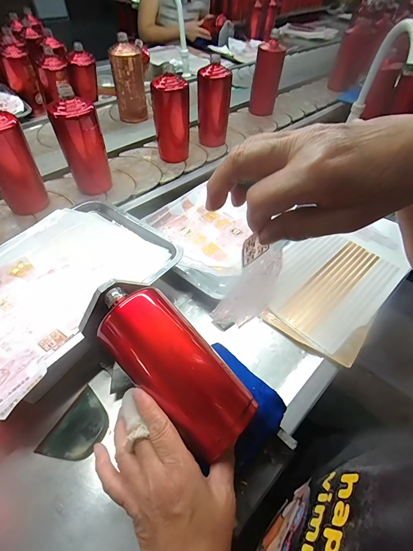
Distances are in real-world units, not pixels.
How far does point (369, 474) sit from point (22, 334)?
406 millimetres

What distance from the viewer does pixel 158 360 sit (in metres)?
0.285

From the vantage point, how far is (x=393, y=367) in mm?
930

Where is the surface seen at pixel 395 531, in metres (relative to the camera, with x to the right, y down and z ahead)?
(0.101, 0.137, 0.152)

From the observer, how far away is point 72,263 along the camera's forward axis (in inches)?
18.36

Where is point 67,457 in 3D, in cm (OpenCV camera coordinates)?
(-15.6, 20.4, 32.2)

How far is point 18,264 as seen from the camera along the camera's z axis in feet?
1.512

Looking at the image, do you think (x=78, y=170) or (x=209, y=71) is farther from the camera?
(x=209, y=71)

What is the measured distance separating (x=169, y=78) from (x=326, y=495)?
0.742 meters

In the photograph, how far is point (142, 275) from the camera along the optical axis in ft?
1.509

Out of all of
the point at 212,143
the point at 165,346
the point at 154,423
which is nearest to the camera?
the point at 154,423

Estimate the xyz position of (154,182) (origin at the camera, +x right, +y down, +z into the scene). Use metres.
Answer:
(-0.121, -0.214, 0.661)

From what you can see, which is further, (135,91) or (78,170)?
(135,91)

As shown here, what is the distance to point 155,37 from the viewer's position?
1.605 m

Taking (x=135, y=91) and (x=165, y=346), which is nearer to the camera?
(x=165, y=346)

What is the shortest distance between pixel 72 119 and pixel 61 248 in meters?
0.242

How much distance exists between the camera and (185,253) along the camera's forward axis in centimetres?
54.9

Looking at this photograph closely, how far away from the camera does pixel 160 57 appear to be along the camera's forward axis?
5.446 ft

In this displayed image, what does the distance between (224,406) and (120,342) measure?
0.121m

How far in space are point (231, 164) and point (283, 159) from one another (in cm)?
3.3

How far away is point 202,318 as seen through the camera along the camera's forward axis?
1.482 ft

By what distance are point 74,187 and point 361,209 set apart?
0.636 m

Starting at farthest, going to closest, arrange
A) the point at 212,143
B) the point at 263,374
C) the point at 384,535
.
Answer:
the point at 212,143 → the point at 263,374 → the point at 384,535
